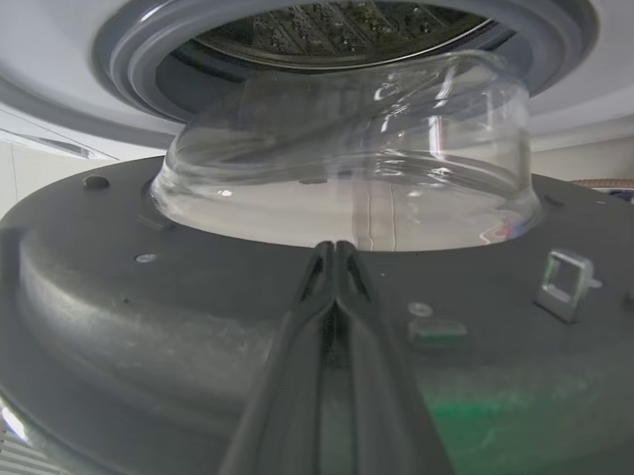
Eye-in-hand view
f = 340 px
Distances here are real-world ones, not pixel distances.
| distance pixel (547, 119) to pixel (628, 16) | 178 millimeters |
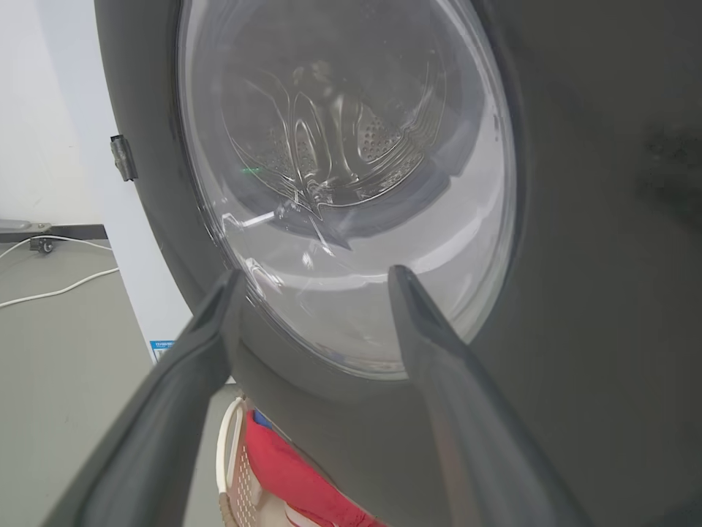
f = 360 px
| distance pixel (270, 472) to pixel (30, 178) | 1056 millimeters |
